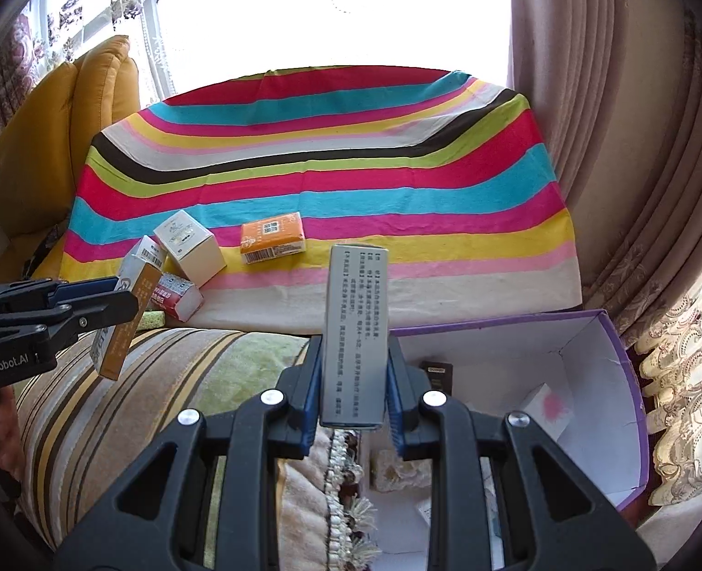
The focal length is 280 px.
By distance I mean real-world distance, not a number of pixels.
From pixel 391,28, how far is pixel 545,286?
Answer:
65.2 cm
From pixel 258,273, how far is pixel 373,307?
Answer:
23.2 cm
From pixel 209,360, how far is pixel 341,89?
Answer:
65.1 cm
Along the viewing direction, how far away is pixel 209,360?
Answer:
18.1 cm
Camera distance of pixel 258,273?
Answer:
30.9 cm
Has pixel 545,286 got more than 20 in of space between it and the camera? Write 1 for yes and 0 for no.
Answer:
0
